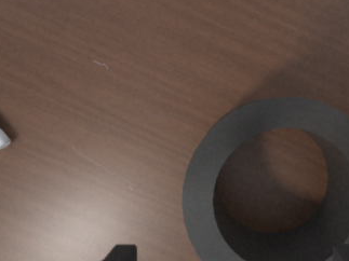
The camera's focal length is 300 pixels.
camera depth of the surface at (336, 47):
18 cm
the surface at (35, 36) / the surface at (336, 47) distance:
20 cm
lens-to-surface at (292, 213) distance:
19 cm
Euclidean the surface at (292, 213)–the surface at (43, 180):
17 cm
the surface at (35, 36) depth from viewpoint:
21 cm
